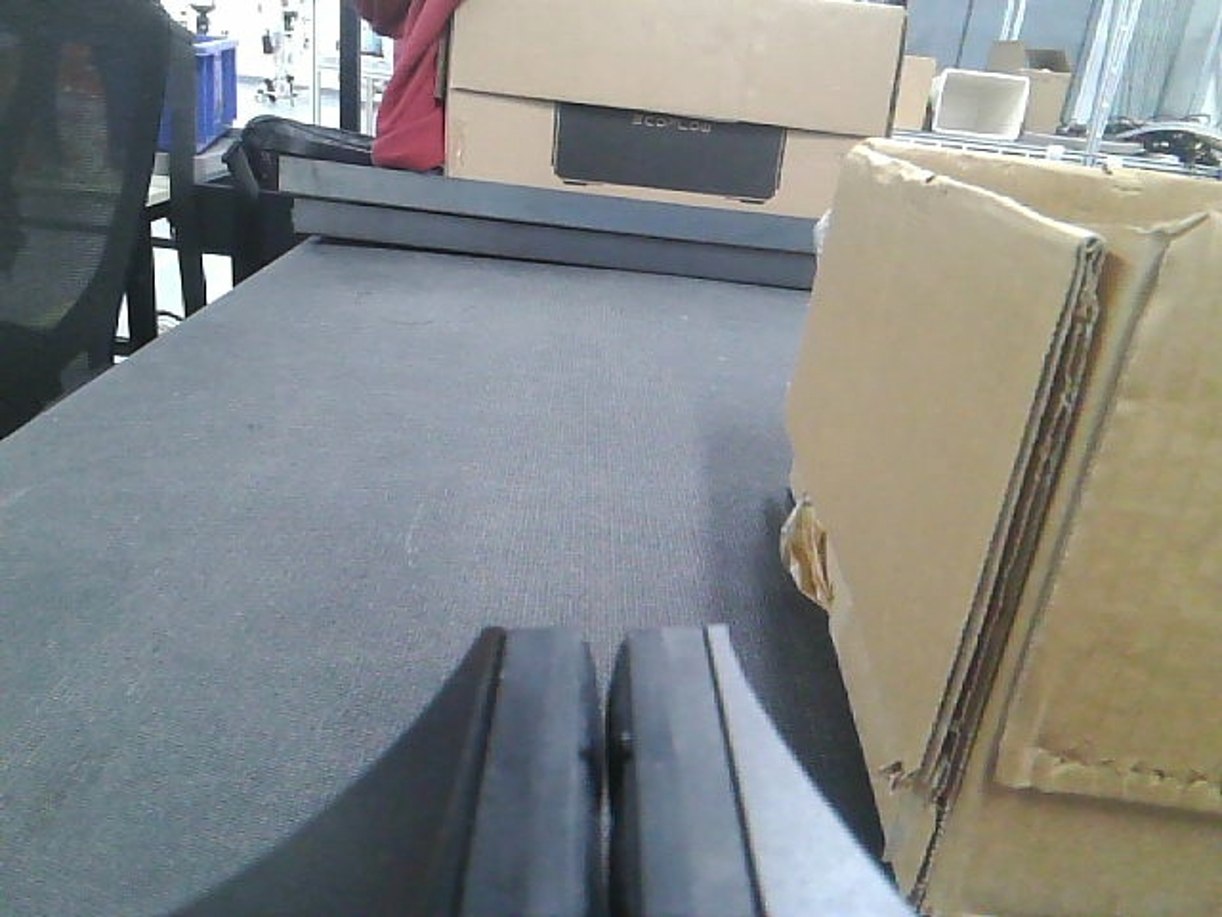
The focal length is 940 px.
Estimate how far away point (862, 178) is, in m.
0.39
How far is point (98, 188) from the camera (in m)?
1.09
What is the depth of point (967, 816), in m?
0.24
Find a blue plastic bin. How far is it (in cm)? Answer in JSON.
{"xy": [214, 52], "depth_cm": 142.1}
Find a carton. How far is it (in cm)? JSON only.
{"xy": [715, 104], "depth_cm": 95.7}
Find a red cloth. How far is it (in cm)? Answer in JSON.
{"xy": [409, 142], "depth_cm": 94.8}
